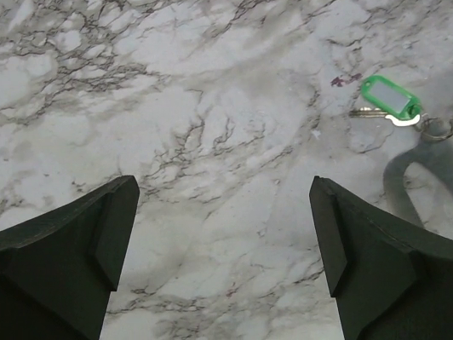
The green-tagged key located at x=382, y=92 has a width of 0.023 m.
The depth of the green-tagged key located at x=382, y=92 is 0.269 m.
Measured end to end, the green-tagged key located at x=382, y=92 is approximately 0.050 m.
